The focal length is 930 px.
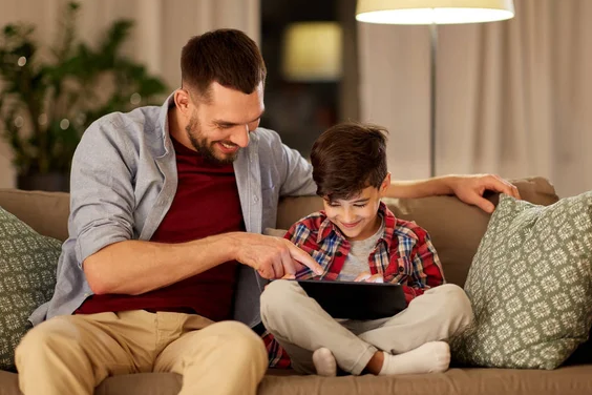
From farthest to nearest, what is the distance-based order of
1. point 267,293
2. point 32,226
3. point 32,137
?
point 32,137 → point 32,226 → point 267,293

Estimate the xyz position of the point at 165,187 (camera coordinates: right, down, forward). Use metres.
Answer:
(-0.33, -0.03, 2.36)

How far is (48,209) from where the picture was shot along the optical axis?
2.66 metres

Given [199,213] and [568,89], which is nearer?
[199,213]

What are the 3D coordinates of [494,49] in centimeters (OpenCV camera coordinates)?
(110, -81, 516)

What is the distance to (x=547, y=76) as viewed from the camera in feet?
17.0

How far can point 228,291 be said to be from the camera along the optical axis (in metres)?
2.42

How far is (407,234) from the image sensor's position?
7.84 feet

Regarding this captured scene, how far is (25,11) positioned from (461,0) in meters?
2.60

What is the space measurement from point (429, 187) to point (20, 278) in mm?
1152

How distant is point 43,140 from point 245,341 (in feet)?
10.1

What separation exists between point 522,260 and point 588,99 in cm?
328

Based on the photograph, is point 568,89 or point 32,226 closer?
point 32,226

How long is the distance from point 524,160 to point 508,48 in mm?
627

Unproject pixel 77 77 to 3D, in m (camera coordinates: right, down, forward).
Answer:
(-1.13, -0.62, 4.81)

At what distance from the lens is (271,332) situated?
2.16m

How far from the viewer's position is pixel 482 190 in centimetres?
262

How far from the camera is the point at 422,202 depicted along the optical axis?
105 inches

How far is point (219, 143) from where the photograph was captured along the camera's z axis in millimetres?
2372

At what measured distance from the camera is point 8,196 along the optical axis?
2674 millimetres

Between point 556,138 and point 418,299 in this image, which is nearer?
point 418,299

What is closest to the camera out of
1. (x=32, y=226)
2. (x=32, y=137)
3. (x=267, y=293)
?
(x=267, y=293)

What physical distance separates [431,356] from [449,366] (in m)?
0.21
